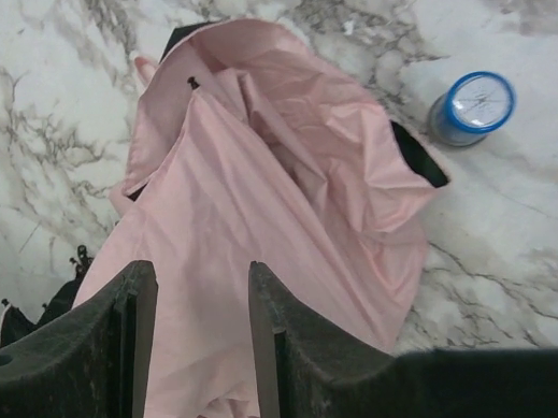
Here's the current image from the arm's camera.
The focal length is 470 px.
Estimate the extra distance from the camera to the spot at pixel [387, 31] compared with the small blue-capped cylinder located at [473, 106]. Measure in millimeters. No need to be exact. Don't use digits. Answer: sixty-eight millimetres
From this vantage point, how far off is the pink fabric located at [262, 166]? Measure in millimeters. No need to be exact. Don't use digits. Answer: one hundred ninety-two millimetres
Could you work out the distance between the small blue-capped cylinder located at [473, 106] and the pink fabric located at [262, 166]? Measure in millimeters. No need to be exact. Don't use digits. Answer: ninety-eight millimetres
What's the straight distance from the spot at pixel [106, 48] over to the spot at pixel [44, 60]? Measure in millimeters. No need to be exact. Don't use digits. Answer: fifty-three millimetres
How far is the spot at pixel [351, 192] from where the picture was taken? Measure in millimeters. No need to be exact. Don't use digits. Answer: two hundred thirty-six millimetres
